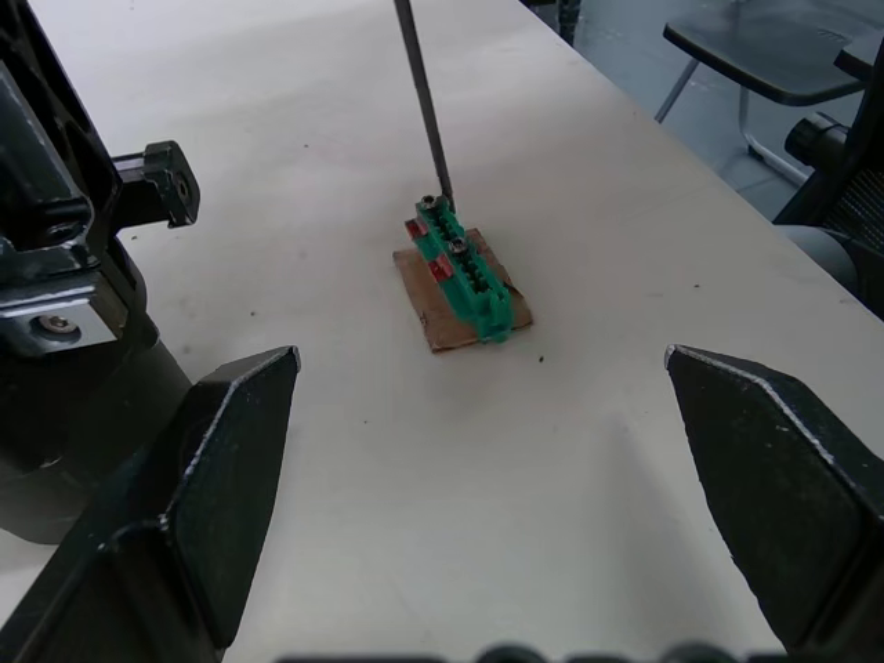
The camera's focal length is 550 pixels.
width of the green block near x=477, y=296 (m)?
0.013 meters wide.
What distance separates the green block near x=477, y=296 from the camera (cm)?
Estimated at 13.0 centimeters.
